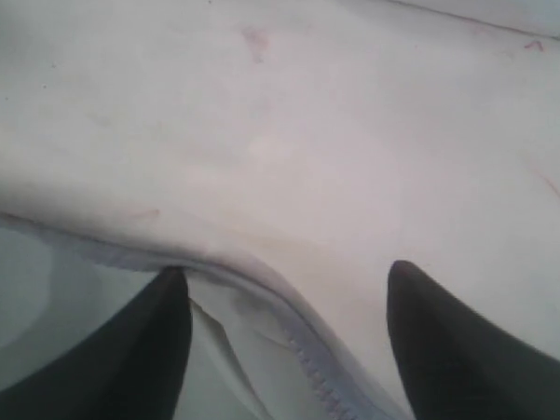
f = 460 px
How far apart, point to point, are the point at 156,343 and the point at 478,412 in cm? 6.0
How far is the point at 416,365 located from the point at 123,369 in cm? 6.1
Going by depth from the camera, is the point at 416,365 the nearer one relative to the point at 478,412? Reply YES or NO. NO
